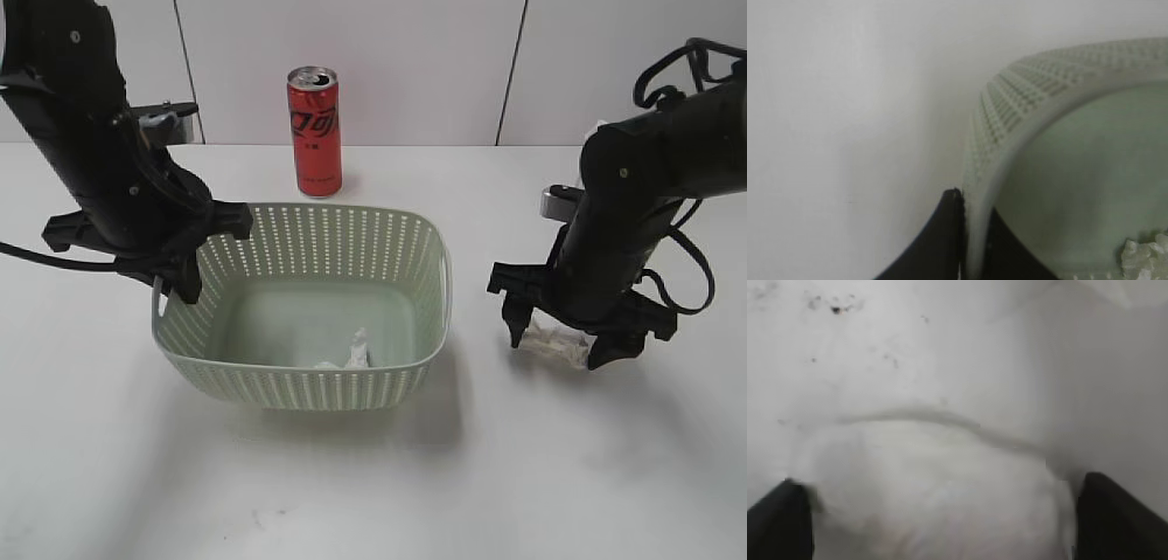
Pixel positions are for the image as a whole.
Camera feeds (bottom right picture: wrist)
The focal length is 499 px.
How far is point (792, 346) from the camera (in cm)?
10.6
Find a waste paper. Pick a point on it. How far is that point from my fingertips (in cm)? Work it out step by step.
Where the fingertips would meet: at (945, 517), depth: about 12.1 cm
Waste paper: at (943, 517), depth: about 11.1 cm
Forward = object depth - fingertip depth = 11.1 - 12.1 = -1.0 cm
Right of the fingertips: about 0.0 cm
Down from the fingertips: about -0.2 cm
Total distance = sqrt(forward^2 + right^2 + down^2) = sqrt((-1.0)^2 + 0.0^2 + (-0.2)^2) = 1.0 cm
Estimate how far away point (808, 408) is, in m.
0.110
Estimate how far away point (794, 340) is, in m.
0.105
